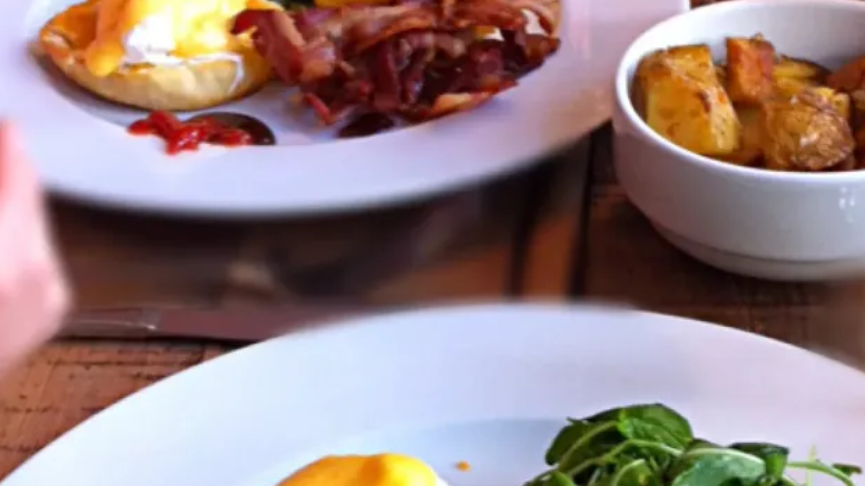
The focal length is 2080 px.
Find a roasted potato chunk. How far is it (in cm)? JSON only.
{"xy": [688, 102], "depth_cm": 54.7}
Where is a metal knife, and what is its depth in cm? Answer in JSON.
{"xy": [201, 323], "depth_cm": 63.4}
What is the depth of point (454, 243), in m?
0.464
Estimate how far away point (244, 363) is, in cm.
61.5
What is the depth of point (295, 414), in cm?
60.9
